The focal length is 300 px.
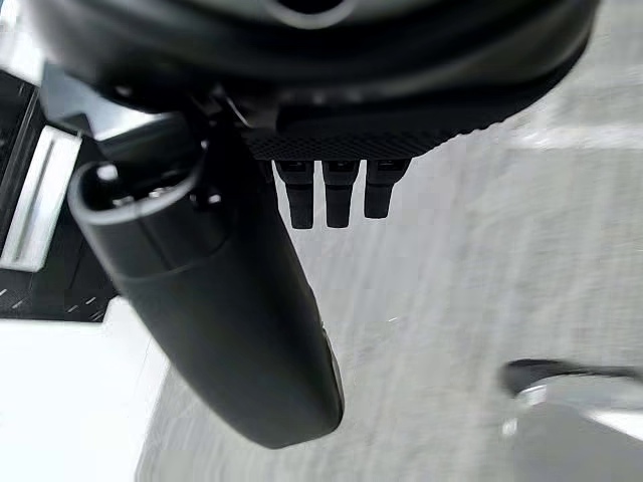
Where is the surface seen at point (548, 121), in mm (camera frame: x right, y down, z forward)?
(424, -237, 573)

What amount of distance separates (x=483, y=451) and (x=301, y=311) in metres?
0.616

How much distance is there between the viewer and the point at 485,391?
0.528 m

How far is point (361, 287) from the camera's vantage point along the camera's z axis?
73.8 cm

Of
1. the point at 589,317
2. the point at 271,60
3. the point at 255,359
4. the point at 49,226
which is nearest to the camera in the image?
the point at 271,60

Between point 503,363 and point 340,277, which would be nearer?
point 503,363

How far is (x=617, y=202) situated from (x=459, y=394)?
0.417 m

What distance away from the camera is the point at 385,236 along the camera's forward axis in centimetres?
73.2

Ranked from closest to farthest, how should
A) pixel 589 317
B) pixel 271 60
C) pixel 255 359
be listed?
1. pixel 271 60
2. pixel 255 359
3. pixel 589 317

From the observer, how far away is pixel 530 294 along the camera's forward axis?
1.714ft

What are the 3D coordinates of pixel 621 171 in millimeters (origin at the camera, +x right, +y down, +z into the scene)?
(485, -121, 487)

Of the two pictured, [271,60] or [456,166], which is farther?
[456,166]

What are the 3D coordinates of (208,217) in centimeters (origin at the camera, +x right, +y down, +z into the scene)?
(-1.9, -0.4, 4.8)

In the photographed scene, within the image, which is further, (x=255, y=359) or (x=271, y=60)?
(x=255, y=359)

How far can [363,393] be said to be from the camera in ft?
2.190

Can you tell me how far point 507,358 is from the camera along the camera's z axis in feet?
1.704

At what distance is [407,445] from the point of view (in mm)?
584

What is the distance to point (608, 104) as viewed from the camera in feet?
1.704

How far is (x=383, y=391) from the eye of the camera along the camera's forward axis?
64.0cm

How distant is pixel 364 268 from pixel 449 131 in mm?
693

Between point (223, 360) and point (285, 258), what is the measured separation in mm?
25

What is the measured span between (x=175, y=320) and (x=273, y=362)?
23mm

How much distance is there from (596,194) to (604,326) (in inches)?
8.55
